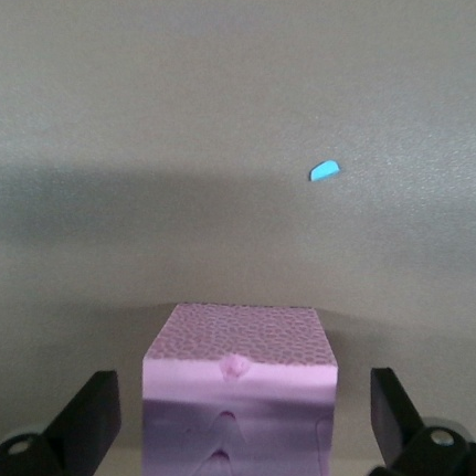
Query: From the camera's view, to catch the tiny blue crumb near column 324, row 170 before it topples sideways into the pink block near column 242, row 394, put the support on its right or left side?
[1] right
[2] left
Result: 2
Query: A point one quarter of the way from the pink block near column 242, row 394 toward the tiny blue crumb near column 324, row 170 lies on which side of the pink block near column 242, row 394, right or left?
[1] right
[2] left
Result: 1
